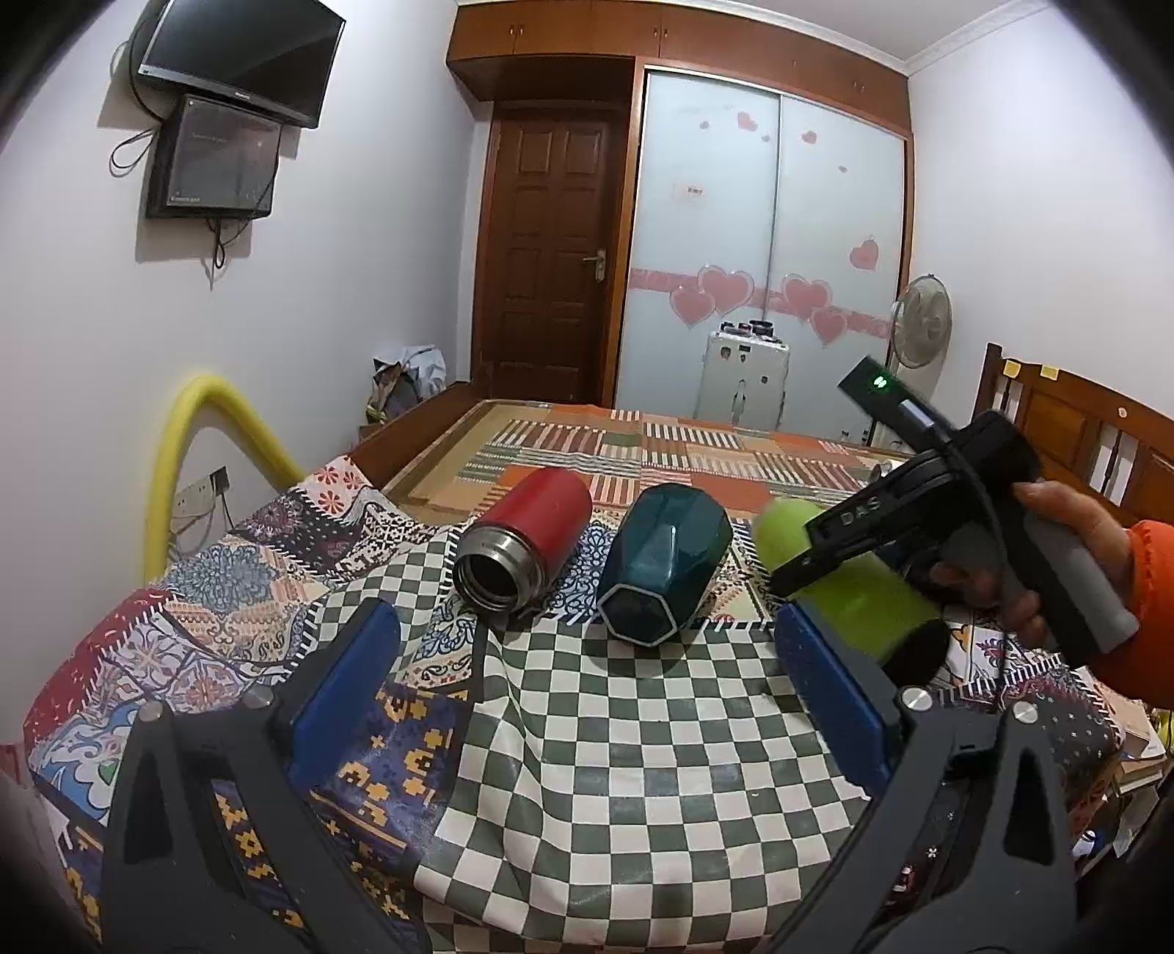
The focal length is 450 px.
The depth at the red steel flask is 9.6 inches.
Judging by eye, the fan is 55.7 inches from the camera.
In reality, the dark teal faceted cup is 2.3 inches wide.
In reality, the red steel flask is 2.2 inches wide.
In the depth comparison of the dark teal faceted cup and the patchwork-covered bed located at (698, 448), the closer one is the dark teal faceted cup.
The direct distance between the dark teal faceted cup located at (661, 565) and the fan located at (920, 322) works out to 75.4 inches.
